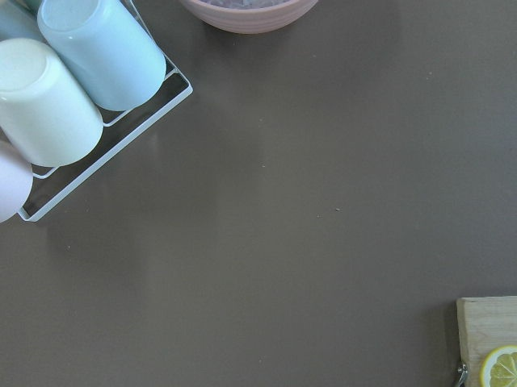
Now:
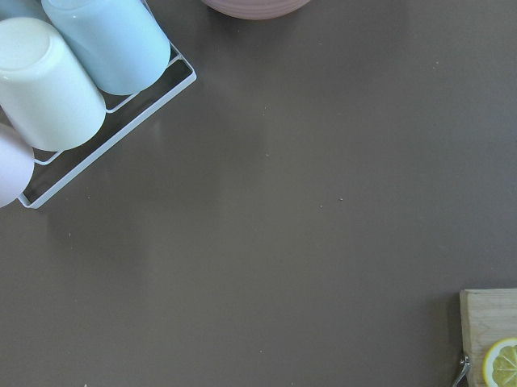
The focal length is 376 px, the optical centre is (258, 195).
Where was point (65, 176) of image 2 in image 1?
[64, 189]
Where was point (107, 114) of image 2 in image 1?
[105, 128]
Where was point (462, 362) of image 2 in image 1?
[460, 370]
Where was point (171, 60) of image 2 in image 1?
[167, 74]
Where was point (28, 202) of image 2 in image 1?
[27, 216]
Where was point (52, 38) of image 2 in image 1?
[48, 58]
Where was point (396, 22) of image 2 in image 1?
[389, 33]
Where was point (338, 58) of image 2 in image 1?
[332, 69]
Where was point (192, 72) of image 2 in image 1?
[188, 85]
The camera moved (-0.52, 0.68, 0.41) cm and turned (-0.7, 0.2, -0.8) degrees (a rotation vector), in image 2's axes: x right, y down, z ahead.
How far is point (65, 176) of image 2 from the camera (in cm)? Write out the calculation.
In image 1: (64, 189)
Lens distortion: small
Corrected for the turn = (64, 189) rotated by (0.7, -0.2, 0.8) degrees = (62, 182)
Shift in y = 182 - 176 = 6 px, too small to triangulate
Estimated depth ≈ 39.9 cm
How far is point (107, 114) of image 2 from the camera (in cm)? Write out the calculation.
In image 1: (105, 128)
Lens distortion: small
Corrected for the turn = (105, 128) rotated by (0.7, -0.2, 0.8) degrees = (104, 121)
Shift in y = 121 - 114 = 7 px, too small to triangulate
Estimated depth ≈ 40.4 cm
